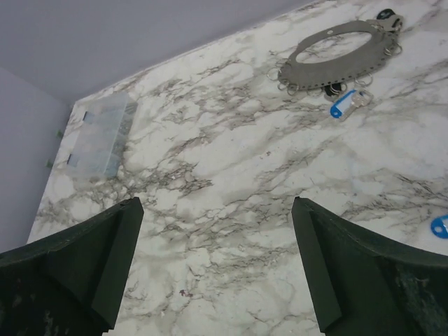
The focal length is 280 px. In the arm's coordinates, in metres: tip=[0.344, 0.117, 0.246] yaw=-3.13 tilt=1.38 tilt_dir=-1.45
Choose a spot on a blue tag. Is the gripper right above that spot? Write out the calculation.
Blue tag: at (343, 103)
Going straight down, the gripper lands at: (319, 263)
Gap right in the image ≈ 0.069 m
Gap up in the image ≈ 0.209 m
Image right, in the arm's axes = (cos(yaw), sin(yaw)) = (cos(-3.13), sin(-3.13)) = (-1.000, -0.012)
Image up, in the arm's axes = (-sin(yaw), cos(yaw)) = (0.012, -1.000)
Move = gap right × image right + gap up × image up = 0.069 × (-1.000, -0.012) + 0.209 × (0.012, -1.000) = (-0.066, -0.210) m
Goal = tip + move = (0.344, 0.117) + (-0.066, -0.210) = (0.278, -0.093) m
Length of the move = √((-0.066)² + (-0.210)²) = 0.220 m
Lined up (within 0.02 m)? 0.220 ≥ 0.02, so no
